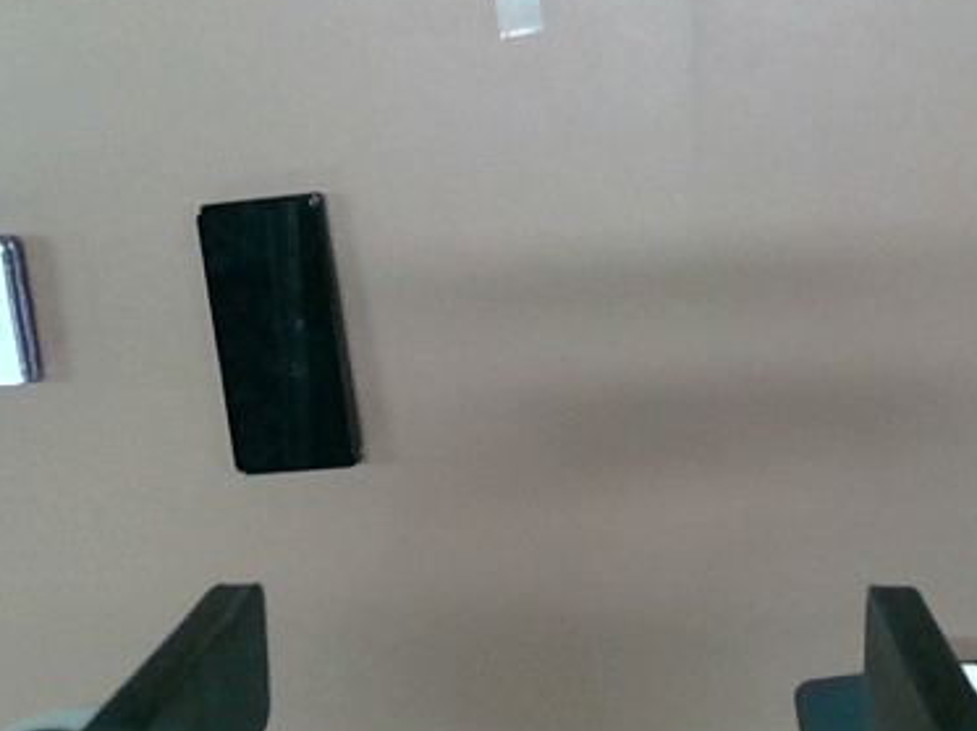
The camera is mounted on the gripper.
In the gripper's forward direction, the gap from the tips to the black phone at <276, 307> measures 401 mm.
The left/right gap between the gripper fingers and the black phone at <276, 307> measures 189 mm to the left.
